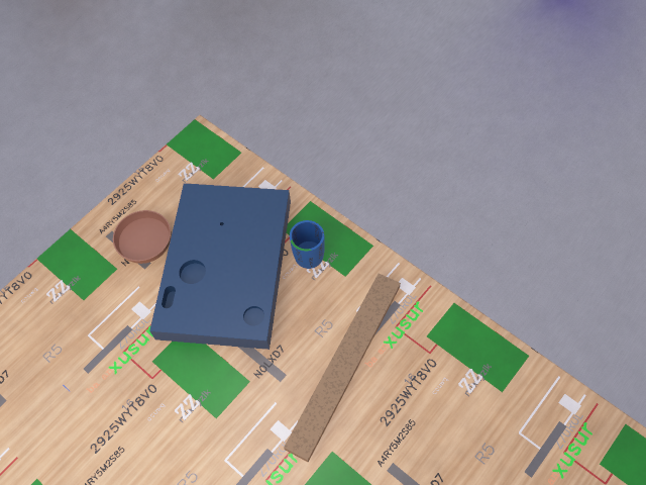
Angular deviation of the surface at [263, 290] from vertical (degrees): 90°
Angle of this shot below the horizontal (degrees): 61°
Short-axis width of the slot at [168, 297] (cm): 1.4 centimetres
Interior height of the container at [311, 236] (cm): 4.8 centimetres
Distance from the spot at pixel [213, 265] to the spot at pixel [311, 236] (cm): 13.4 centimetres
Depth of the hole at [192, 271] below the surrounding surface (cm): 1.0 centimetres
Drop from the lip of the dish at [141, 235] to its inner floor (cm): 1.2 centimetres
